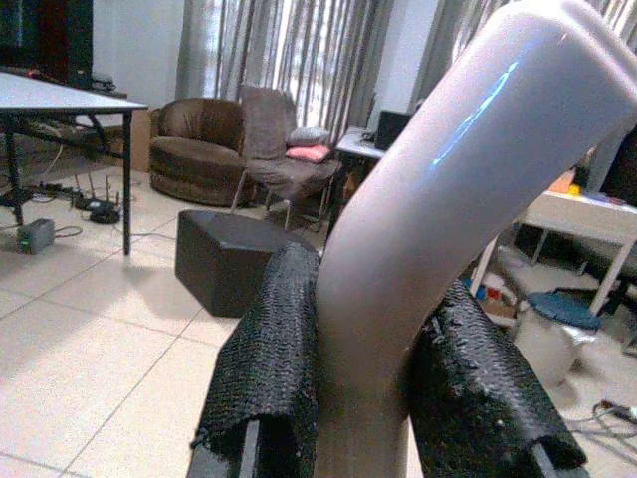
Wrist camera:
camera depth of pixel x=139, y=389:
104.8 cm
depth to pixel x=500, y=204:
6.2 cm
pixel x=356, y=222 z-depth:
6.6 cm
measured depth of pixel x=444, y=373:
6.2 cm
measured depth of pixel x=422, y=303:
6.5 cm
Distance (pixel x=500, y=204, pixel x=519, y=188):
0.4 cm
